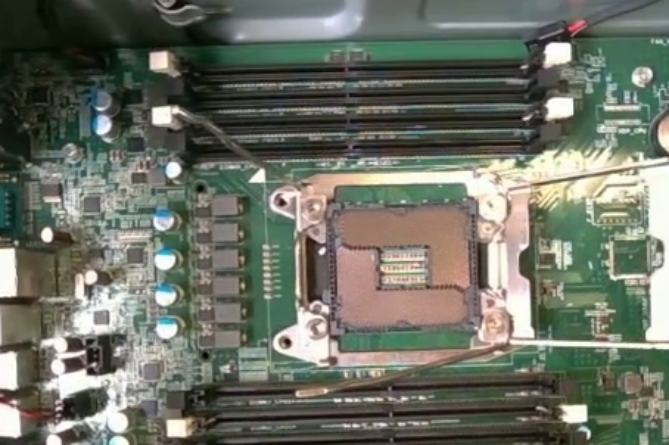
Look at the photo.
required jaw opening for the CPU socket near (x=408, y=280) (inches) = 3
the CPU socket near (x=408, y=280) range from camera (inches) = 9
